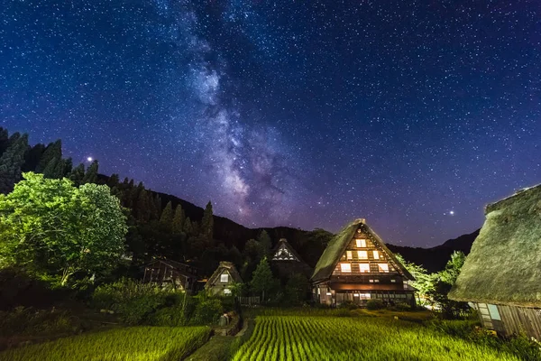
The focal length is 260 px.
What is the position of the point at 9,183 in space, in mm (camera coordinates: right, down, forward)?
(-51119, 618, 50344)

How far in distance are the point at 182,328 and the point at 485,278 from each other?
17.4 metres

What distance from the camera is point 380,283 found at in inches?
1232

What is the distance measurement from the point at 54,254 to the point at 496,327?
3032cm

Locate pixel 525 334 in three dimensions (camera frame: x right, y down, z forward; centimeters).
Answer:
(1178, 711, 1189)

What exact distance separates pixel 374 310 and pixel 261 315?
12.4 meters

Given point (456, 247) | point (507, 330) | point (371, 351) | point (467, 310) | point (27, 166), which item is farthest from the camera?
point (456, 247)

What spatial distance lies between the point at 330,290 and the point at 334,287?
2.64ft

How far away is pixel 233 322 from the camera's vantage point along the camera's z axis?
20391 mm

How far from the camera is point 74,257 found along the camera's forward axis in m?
21.4

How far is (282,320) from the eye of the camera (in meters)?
20.8

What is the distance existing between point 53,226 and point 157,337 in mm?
13495

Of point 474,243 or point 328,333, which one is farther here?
point 474,243

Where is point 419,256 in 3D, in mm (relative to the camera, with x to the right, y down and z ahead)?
(45930, 23451, 79125)

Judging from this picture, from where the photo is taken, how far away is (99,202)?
23.5m

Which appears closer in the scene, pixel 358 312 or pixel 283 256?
pixel 358 312

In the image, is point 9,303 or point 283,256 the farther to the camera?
point 283,256

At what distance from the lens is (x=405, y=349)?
34.5ft

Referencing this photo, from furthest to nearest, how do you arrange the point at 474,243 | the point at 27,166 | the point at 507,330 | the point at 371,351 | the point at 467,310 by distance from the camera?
the point at 27,166 → the point at 467,310 → the point at 474,243 → the point at 507,330 → the point at 371,351

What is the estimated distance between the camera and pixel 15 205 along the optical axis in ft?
57.3

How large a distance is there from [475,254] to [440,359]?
11.0 metres

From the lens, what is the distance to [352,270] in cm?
3244

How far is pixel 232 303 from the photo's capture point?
102ft
